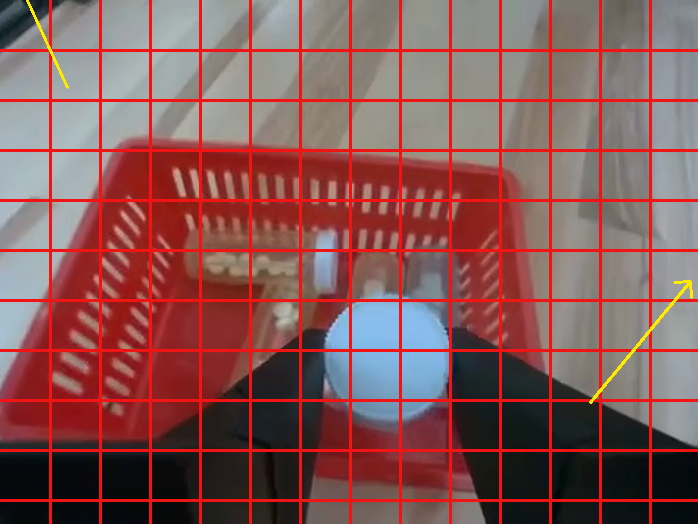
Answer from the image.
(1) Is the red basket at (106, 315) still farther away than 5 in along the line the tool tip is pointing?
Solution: No.
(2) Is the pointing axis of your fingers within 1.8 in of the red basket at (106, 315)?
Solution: No.
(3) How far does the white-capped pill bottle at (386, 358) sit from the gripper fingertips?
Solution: 0.6 in.
